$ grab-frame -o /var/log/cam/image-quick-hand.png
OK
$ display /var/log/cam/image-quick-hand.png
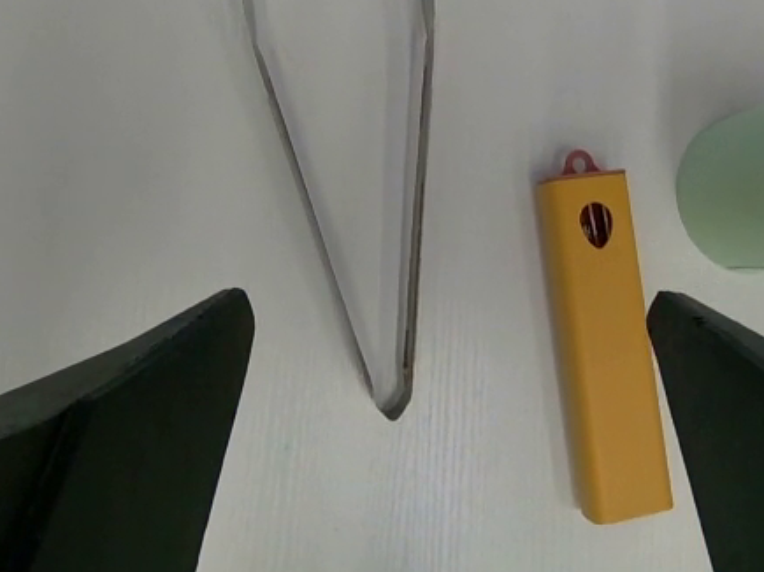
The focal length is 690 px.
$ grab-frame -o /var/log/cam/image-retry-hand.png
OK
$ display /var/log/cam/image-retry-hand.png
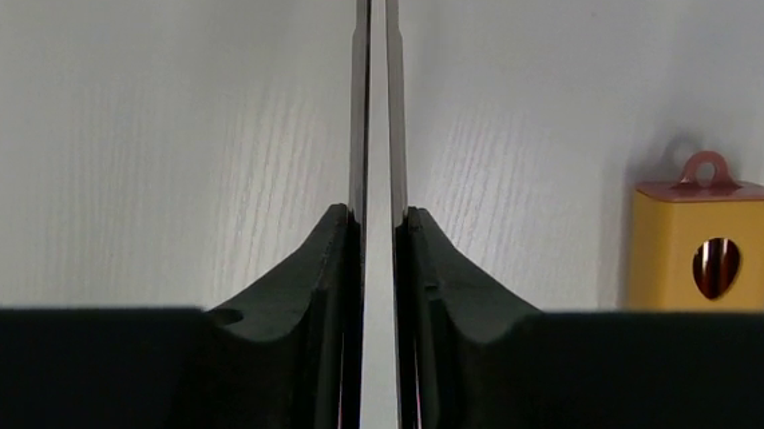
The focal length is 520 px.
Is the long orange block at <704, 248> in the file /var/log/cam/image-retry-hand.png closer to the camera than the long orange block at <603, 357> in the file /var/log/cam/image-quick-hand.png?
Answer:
Yes.
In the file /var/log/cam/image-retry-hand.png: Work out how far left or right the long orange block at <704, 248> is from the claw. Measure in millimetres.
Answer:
130 millimetres to the right.
